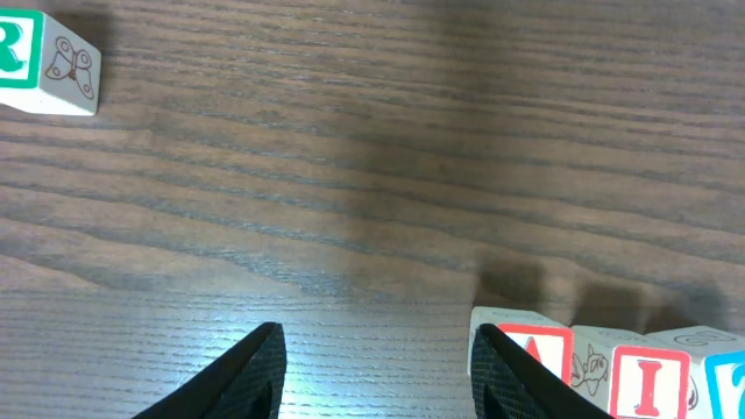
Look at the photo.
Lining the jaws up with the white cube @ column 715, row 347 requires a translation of 13 centimeters right and 4 centimeters down.
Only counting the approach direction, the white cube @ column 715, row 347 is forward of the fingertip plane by 4 centimeters.
